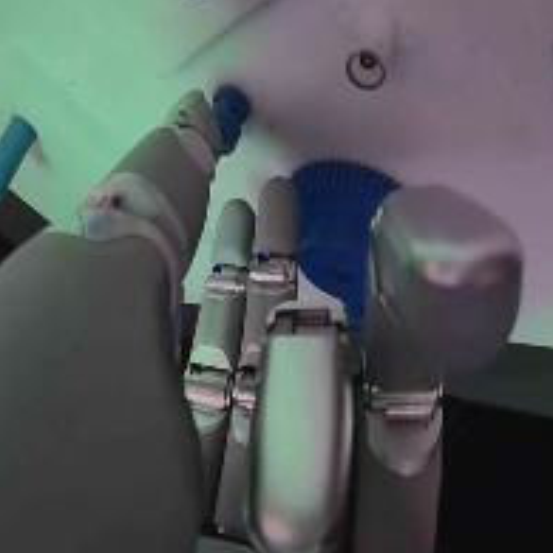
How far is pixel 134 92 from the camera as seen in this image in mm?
142

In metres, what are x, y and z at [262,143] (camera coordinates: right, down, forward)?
(-0.004, -0.039, 0.144)

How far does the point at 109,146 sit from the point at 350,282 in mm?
123

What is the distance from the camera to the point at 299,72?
112mm

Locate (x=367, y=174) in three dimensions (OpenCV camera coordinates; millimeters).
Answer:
(32, -27, 134)

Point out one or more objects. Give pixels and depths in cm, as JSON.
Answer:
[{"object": "small blue peg", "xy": [231, 117], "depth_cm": 12.3}]

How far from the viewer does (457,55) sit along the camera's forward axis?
8.9 cm

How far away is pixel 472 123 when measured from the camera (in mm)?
103

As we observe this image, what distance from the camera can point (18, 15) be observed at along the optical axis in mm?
122

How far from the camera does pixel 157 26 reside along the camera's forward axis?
4.27 inches

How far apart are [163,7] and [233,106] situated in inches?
1.36

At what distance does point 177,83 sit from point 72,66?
0.05 metres

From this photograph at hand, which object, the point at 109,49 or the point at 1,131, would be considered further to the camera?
the point at 1,131

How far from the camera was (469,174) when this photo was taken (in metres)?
0.12

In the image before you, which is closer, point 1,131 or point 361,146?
point 361,146

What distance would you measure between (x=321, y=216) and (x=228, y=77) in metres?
0.05

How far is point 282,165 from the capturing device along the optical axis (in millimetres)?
150
